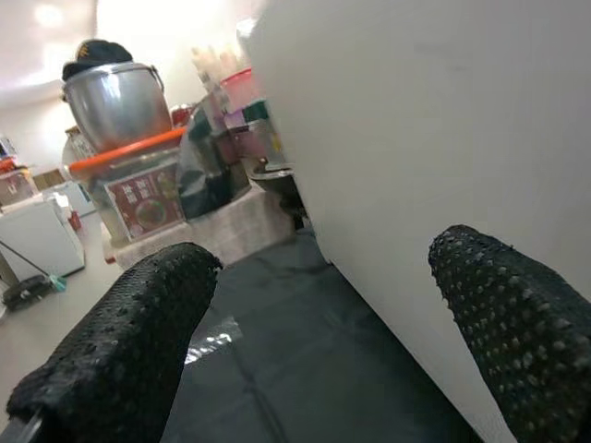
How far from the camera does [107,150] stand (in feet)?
3.91

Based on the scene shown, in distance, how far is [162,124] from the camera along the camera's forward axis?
48.77 inches

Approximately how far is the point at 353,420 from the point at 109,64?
1251 millimetres

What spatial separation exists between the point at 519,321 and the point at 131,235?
4.081ft

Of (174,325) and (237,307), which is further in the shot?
(237,307)

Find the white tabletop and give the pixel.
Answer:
(416, 138)

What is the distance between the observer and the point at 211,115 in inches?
50.80

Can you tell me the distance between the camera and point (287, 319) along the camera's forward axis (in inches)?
20.43

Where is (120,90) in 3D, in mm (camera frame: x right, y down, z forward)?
(-540, -394, 1140)

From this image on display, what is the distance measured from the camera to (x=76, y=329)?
0.206ft

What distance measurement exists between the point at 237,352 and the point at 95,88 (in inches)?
39.18

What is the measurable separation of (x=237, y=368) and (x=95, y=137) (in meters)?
1.02

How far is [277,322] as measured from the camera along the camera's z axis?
1.703ft

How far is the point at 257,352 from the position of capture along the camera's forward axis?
0.47 metres

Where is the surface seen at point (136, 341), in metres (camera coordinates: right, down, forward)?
(-0.027, 0.020, 0.062)

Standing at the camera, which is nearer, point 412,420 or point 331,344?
point 412,420

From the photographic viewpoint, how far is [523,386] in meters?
0.07

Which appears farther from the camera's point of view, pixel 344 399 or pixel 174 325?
pixel 344 399
